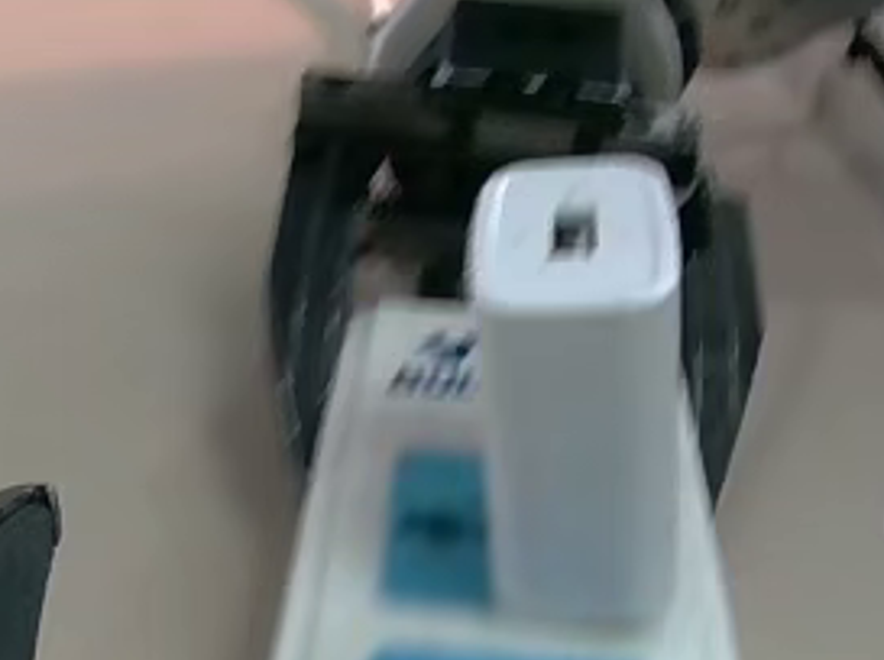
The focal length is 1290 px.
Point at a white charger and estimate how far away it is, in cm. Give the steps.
Location: (571, 237)
Opposite edges: (574, 160), (574, 619)
Size in pixels = 619 - 160 = 459 px
Real size: about 5.8 cm
Distance = focal length * real size / size in pixels = 1290 * 5.8 / 459 = 16.3 cm
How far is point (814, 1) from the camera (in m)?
0.299
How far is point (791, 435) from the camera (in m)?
0.258
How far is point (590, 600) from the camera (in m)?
0.160
